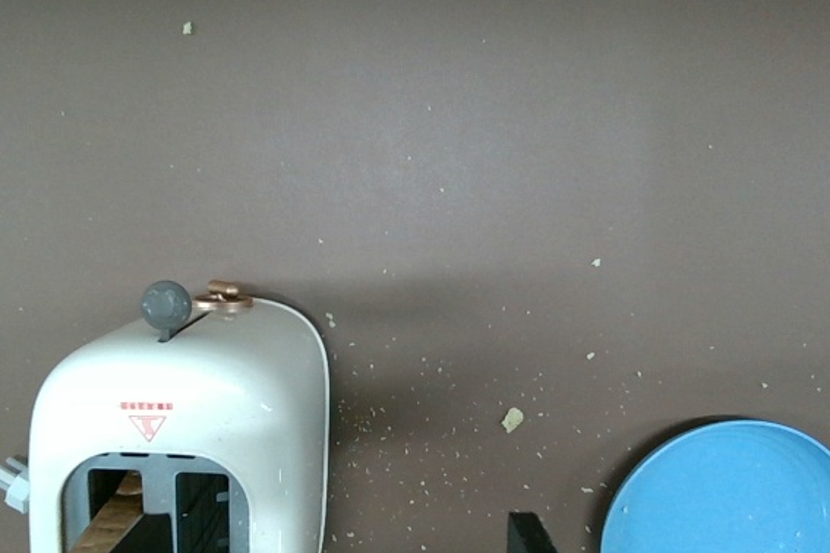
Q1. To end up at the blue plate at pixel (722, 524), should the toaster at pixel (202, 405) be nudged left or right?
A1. right

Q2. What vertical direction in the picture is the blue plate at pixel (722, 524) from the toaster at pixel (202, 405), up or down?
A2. down

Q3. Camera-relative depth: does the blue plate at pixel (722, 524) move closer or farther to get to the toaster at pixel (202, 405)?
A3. closer

